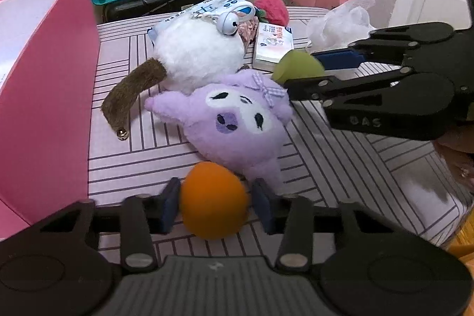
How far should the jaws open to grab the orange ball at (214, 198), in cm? 3.9 centimeters
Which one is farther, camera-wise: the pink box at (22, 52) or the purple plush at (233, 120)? Looks like the purple plush.
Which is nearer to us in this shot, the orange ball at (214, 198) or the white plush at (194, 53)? That would be the orange ball.
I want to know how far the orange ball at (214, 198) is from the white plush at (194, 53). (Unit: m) Looks like 0.114 meters.
